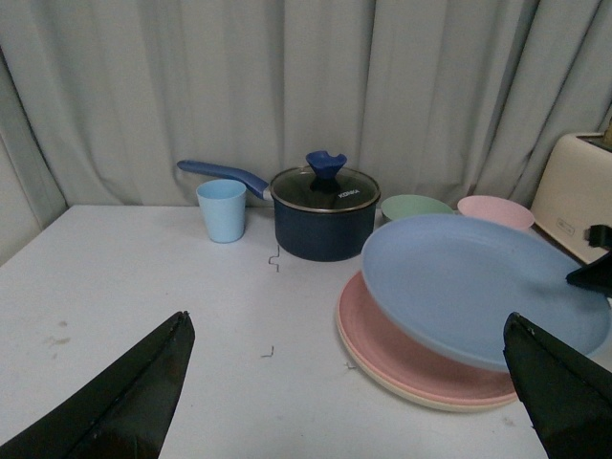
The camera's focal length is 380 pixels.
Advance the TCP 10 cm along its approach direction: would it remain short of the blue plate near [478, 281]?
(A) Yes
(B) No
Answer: A
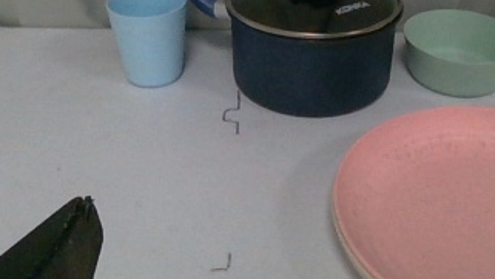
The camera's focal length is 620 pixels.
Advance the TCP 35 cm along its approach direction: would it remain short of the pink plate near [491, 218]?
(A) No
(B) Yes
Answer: A
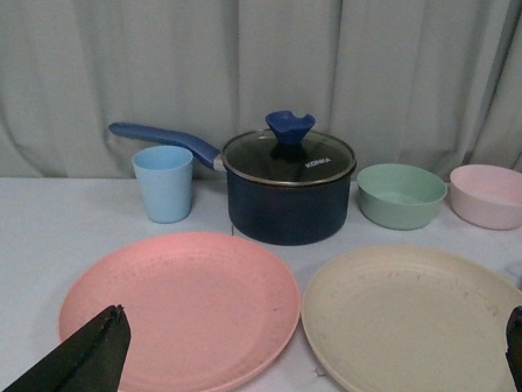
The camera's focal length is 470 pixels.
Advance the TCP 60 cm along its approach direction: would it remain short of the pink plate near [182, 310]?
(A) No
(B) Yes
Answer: A
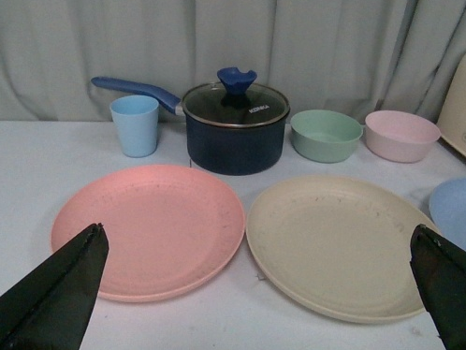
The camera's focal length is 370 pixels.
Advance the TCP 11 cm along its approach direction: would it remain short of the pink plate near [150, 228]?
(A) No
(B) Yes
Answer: B
